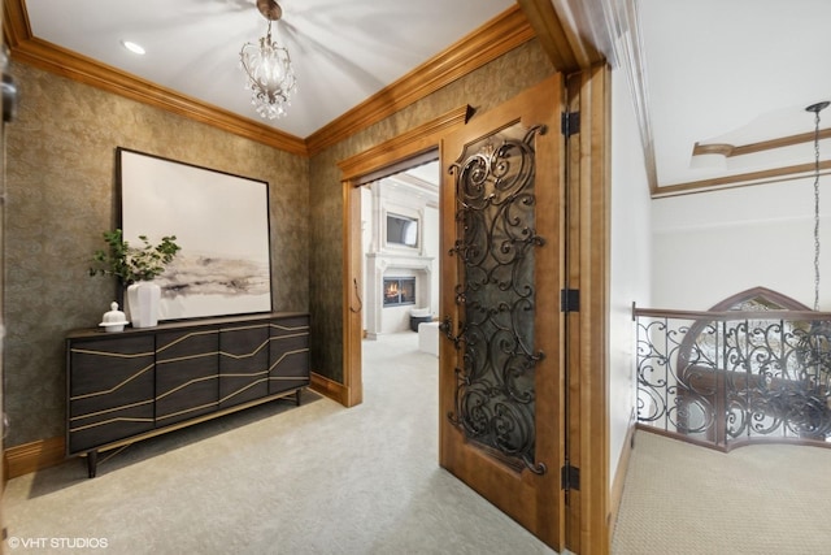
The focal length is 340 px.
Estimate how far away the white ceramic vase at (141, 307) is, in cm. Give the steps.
Endpoints: (143, 281), (143, 328)
True size ≈ 34.4 cm
Size in the image = 328 - 281 = 47 px
Distance = focal length × true size / size in the image = 340 × 34.4 / 47 = 248.9 cm
